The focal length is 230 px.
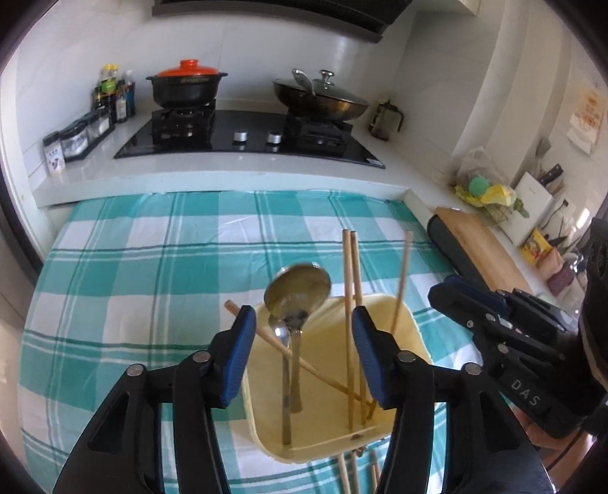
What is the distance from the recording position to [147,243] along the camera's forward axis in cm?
34.1

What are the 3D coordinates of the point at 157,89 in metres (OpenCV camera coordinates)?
(-0.402, -0.450, 0.442)

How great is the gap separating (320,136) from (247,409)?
716mm

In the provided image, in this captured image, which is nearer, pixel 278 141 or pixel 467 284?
pixel 467 284

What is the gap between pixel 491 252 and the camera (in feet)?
1.460

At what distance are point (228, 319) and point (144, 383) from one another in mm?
245

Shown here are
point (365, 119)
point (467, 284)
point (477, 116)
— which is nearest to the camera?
point (467, 284)

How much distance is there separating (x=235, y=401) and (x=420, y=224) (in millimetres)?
596

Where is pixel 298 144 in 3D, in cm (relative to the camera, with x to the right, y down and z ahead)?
(-0.9, -30.2, 61.3)

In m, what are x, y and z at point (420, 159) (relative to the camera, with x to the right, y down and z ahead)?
(0.468, -0.364, 0.794)

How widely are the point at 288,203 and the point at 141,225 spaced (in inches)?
12.14

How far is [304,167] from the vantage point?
1.727 feet

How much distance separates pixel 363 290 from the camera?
1.246 feet

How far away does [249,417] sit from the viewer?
0.403 feet

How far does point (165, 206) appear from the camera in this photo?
0.407 meters

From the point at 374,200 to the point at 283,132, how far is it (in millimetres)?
352

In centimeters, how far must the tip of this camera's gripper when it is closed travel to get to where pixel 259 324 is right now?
6.5

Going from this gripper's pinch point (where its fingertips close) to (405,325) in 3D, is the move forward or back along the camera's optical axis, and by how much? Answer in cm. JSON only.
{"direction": "forward", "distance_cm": 7.8}

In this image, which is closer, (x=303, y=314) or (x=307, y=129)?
(x=303, y=314)

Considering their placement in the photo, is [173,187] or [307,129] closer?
[173,187]

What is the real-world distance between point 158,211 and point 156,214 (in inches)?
0.41

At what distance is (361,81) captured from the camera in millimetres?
836

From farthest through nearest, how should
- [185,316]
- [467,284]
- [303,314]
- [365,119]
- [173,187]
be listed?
[365,119] → [173,187] → [185,316] → [303,314] → [467,284]

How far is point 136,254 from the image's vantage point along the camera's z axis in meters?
0.319

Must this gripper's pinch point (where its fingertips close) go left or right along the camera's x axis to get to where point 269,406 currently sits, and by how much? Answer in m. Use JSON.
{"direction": "left", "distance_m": 0.036}

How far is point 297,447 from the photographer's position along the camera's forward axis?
191mm

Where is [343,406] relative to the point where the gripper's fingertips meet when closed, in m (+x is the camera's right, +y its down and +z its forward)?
(0.050, 0.152, 0.106)
